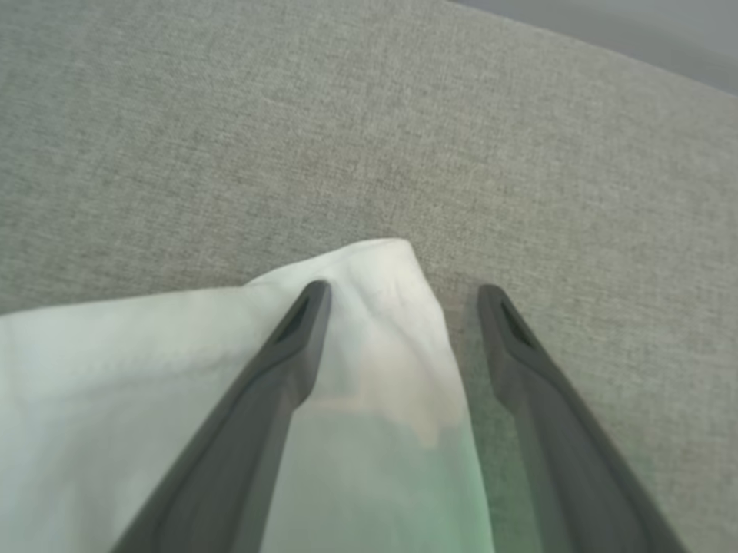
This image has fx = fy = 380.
How far away from the viewer does the surface at (565, 206) sit? Reply in plain English.
=> From the look of it, the surface at (565, 206) is 5.0 in from the camera.
How far away from the viewer does the surface at (574, 321) sit? Reply in plain English.
=> From the look of it, the surface at (574, 321) is 4.7 in from the camera.
How far away from the viewer does the surface at (236, 55) sit? Reply in plain English.
=> From the look of it, the surface at (236, 55) is 5.2 in from the camera.
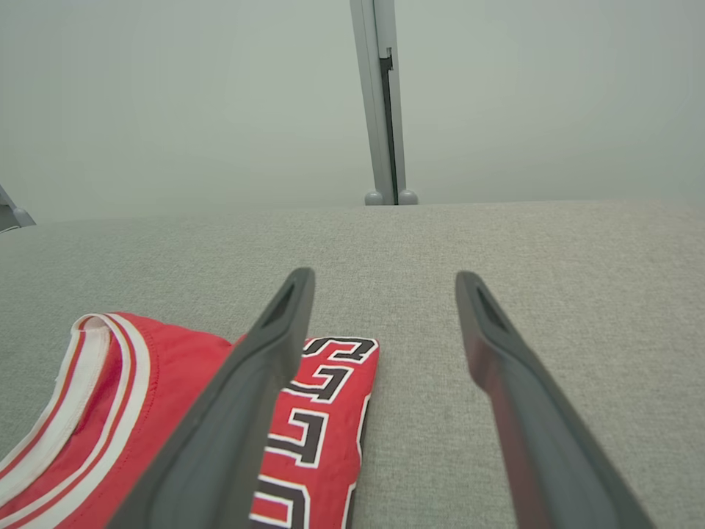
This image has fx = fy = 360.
How far away from the viewer does the surface at (70, 98) sit? Reply in plain English.
=> From the look of it, the surface at (70, 98) is 29.6 in from the camera.
How far away from the viewer does the surface at (21, 114) sit? Reply in plain English.
=> From the look of it, the surface at (21, 114) is 31.6 in from the camera.
How far away from the viewer does the surface at (414, 169) sit? Reply in plain English.
=> From the look of it, the surface at (414, 169) is 26.9 in from the camera.
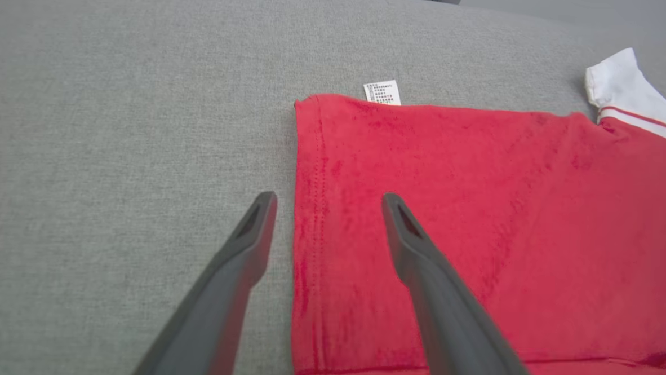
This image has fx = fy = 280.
How far away from the viewer does the surface at (292, 106) sit? Reply in plain English.
=> From the look of it, the surface at (292, 106) is 7.8 in from the camera.
How far away from the viewer does the surface at (591, 123) sit? Reply in plain English.
=> From the look of it, the surface at (591, 123) is 8.5 in from the camera.
How far away from the viewer does the surface at (287, 228) sit? Reply in plain English.
=> From the look of it, the surface at (287, 228) is 6.4 in from the camera.
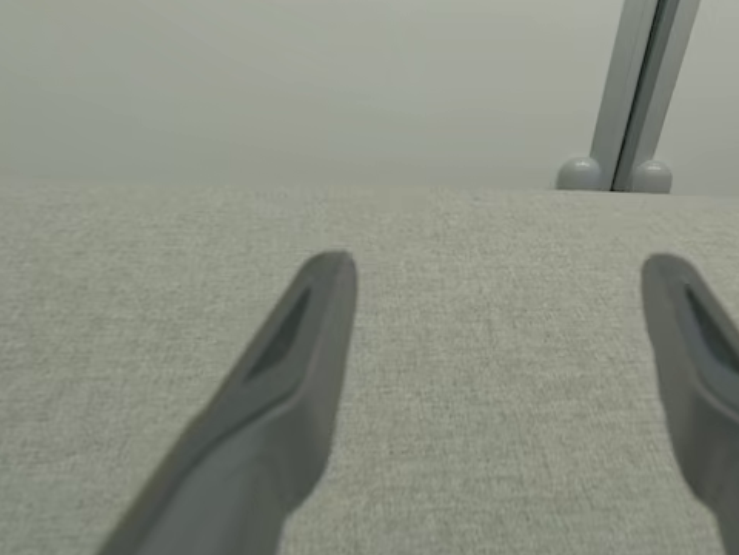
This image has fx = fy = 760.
How far away from the viewer does the surface at (504, 390) sit? Reply in plain English.
=> From the look of it, the surface at (504, 390) is 9.3 in from the camera.
How far away from the viewer does the surface at (91, 302) sit? Reply in plain English.
=> From the look of it, the surface at (91, 302) is 10.8 in from the camera.
How far away from the viewer does the surface at (628, 460) sit? Reply in plain English.
=> From the look of it, the surface at (628, 460) is 8.3 in from the camera.
